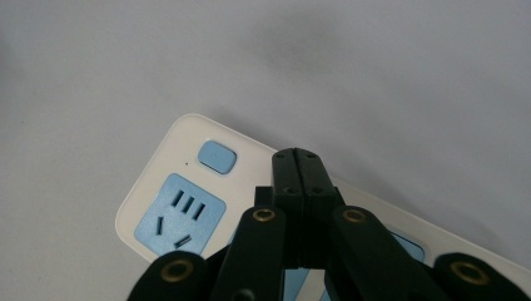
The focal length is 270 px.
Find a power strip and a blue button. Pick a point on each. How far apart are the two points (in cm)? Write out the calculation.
Power strip: pixel (190, 197), depth ≈ 12.4 cm
Blue button: pixel (216, 156), depth ≈ 12.7 cm
Offset in the image plane ≈ 2.2 cm
Depth offset = 12.7 - 12.4 = 0.3 cm
Distance = sqrt(offset in the image plane^2 + depth offset^2) = sqrt(2.2^2 + 0.3^2) = 2.2 cm
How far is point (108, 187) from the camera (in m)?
0.170
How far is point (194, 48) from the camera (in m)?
0.190
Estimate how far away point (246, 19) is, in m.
0.188
